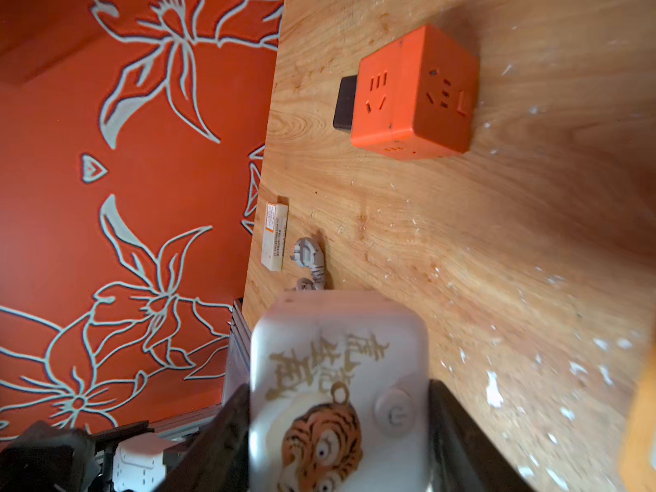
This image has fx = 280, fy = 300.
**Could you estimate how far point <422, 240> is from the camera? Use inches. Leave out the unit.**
8.5

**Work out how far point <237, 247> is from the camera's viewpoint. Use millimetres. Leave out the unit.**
631

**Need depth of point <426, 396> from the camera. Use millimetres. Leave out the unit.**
81

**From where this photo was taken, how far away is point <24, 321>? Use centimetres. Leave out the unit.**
48.2

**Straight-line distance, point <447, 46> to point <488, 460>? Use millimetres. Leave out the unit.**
190

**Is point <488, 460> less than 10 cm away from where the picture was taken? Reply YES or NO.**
YES

